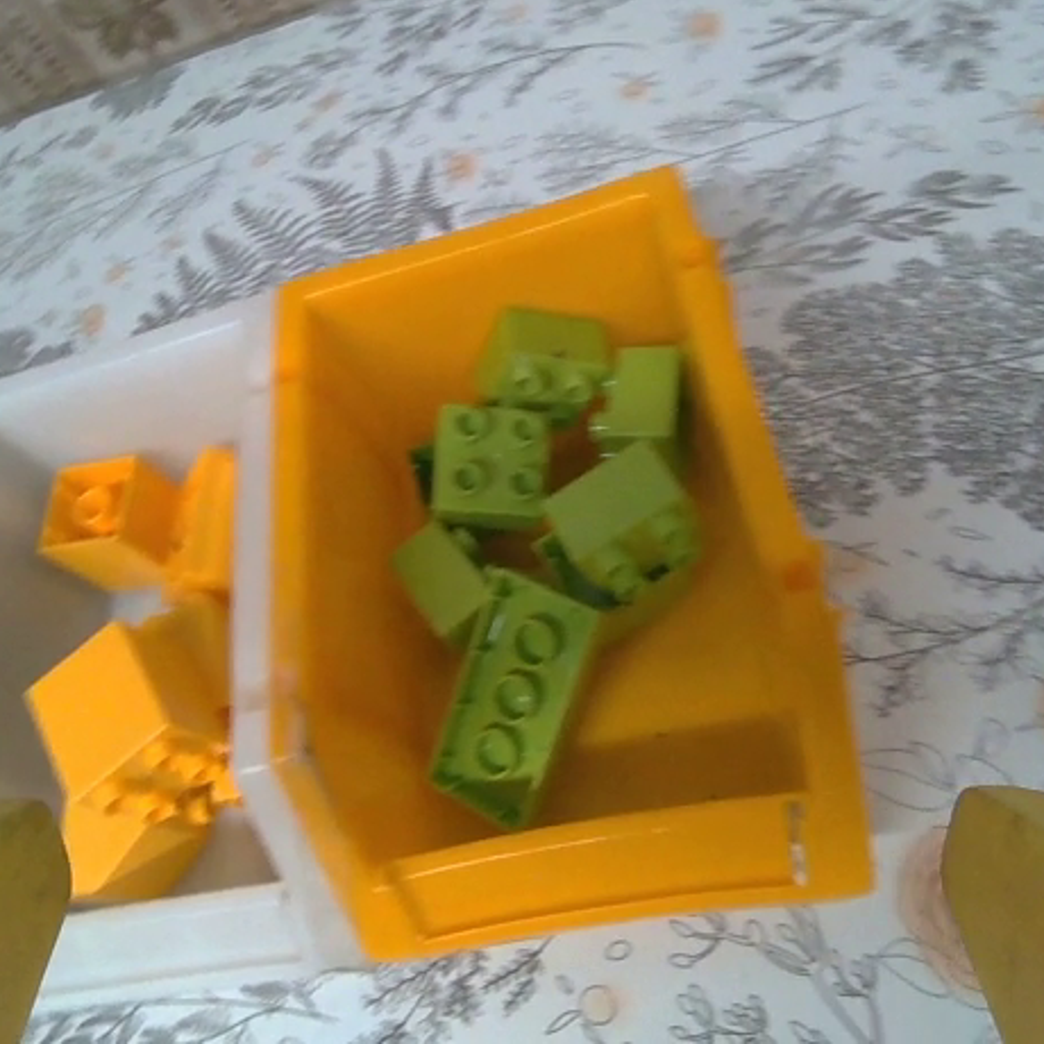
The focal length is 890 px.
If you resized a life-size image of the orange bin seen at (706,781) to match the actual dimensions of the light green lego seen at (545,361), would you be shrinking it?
yes

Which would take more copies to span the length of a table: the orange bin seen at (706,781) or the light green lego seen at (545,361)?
the light green lego

